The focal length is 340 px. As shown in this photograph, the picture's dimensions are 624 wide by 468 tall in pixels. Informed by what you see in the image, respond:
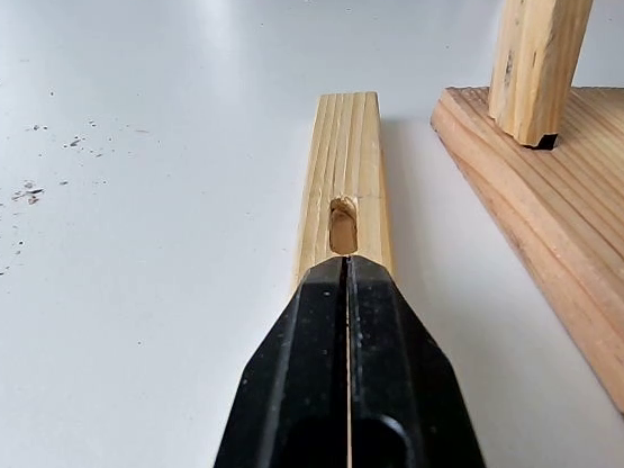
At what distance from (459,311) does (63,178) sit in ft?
0.604

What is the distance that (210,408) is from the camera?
10.0 centimetres

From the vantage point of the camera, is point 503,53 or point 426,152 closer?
point 503,53

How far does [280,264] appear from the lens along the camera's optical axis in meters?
0.137

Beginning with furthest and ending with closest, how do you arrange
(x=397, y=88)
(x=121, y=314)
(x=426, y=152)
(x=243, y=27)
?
(x=243, y=27) > (x=397, y=88) > (x=426, y=152) > (x=121, y=314)

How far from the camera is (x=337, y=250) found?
4.77 inches

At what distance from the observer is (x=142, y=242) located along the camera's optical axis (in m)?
0.143

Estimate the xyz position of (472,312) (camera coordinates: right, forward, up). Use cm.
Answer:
(6.1, 12.3, -2.9)

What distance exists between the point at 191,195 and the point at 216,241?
32mm

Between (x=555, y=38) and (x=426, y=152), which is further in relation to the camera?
(x=426, y=152)

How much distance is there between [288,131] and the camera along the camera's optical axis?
0.205 metres

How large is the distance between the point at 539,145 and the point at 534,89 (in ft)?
0.091

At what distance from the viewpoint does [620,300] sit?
0.101m

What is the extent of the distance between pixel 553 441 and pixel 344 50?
301 mm

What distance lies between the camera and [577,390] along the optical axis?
4.08 inches

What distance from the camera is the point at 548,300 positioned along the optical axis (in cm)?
12.7

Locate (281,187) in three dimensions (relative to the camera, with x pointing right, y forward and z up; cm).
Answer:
(-1.5, 16.9, 2.3)

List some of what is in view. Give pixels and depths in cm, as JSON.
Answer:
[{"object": "slotted leg", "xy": [344, 164], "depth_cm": 14.5}, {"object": "seat board", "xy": [573, 209], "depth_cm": 13.0}]
